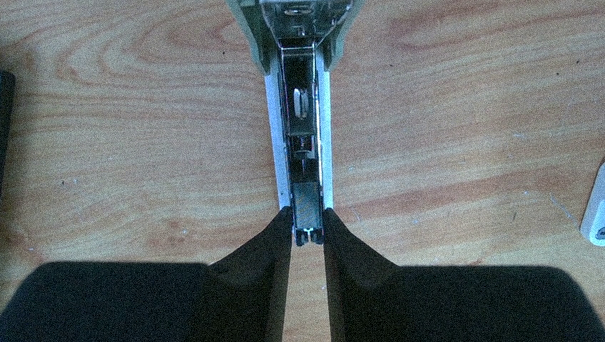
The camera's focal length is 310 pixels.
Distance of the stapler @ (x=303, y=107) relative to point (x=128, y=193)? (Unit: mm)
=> 115 mm
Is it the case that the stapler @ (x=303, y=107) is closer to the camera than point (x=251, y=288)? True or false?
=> false
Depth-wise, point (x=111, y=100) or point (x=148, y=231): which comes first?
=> point (x=111, y=100)
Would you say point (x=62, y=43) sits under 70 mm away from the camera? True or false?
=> false
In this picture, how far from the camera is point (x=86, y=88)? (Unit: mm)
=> 146 mm
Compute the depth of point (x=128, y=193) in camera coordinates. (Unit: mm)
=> 171 mm
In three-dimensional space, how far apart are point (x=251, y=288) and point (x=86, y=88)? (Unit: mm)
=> 151 mm
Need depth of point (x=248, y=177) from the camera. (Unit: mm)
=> 171 mm
